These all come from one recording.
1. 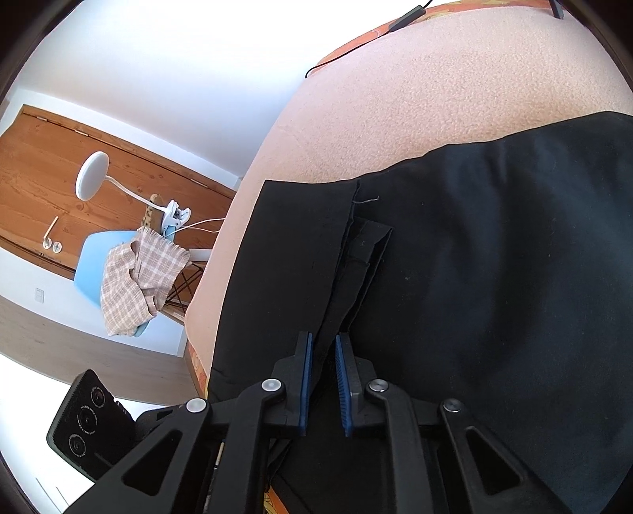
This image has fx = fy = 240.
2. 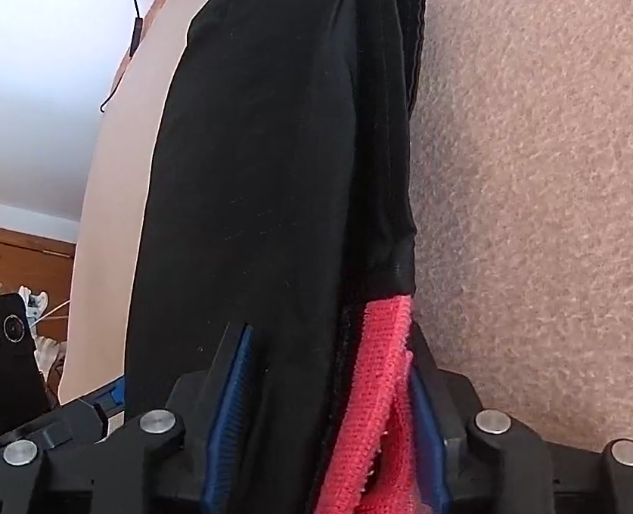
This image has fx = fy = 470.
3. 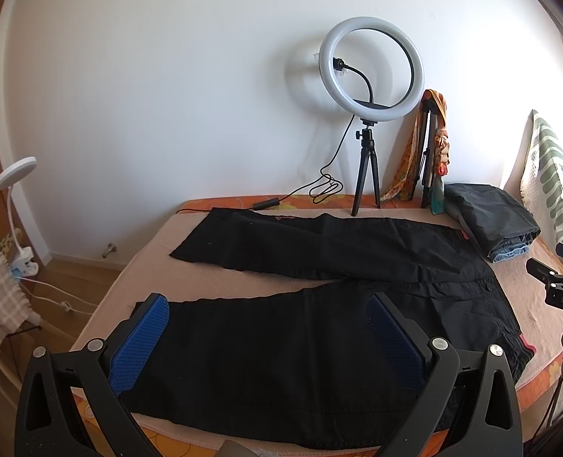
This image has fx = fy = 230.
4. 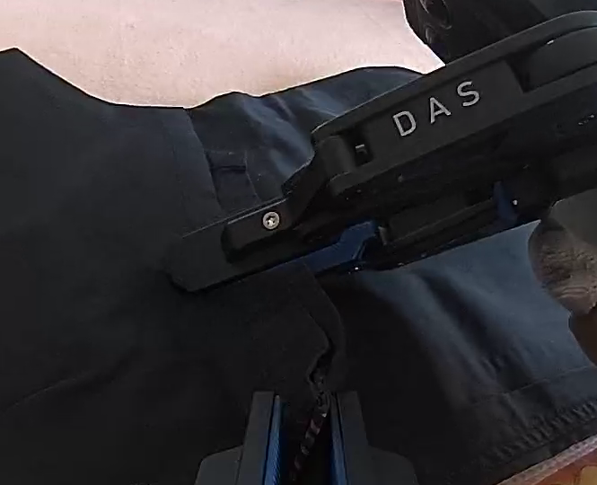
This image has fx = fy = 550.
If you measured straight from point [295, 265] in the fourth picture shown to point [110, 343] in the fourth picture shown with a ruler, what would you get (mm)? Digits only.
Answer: 72
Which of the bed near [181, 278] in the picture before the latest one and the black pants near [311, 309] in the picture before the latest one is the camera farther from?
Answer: bed
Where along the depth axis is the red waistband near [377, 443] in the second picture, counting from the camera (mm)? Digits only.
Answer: 92
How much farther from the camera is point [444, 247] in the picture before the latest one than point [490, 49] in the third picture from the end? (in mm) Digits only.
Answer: 297
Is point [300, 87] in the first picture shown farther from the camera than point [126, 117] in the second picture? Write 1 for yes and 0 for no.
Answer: 0
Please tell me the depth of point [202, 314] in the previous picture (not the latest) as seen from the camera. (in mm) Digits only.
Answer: 323
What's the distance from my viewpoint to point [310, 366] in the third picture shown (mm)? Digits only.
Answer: 249
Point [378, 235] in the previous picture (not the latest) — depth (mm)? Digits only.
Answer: 467
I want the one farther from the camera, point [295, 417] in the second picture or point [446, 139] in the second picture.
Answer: point [446, 139] in the second picture
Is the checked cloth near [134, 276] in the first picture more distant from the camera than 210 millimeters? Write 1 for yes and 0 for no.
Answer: 1
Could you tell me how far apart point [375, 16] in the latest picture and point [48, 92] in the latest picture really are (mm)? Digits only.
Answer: 398
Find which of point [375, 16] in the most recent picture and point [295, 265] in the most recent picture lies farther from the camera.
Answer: point [375, 16] in the most recent picture
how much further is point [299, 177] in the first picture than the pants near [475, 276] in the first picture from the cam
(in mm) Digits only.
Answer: 146
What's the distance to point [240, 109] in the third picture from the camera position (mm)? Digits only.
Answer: 551
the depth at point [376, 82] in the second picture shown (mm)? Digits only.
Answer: 120
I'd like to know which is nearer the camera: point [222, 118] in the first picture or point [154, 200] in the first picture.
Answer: point [154, 200] in the first picture
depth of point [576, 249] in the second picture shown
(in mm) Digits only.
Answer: 90
